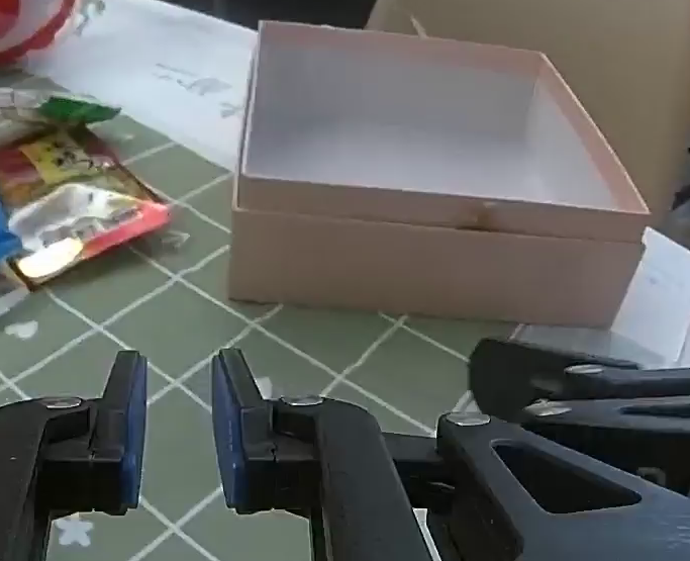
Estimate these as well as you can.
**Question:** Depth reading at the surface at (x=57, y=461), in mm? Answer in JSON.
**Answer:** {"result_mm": 91}

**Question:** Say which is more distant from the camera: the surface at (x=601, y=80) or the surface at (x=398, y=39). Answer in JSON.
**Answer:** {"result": "surface at (x=601, y=80)"}

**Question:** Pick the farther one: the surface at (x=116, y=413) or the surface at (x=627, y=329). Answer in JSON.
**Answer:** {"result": "surface at (x=627, y=329)"}

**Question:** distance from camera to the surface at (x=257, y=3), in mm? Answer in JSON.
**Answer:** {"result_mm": 2532}

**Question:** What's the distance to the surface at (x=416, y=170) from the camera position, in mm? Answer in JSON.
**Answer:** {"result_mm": 475}

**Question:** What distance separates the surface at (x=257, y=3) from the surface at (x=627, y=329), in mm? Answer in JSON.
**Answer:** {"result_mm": 2412}

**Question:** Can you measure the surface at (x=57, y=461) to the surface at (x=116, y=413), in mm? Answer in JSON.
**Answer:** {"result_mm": 15}

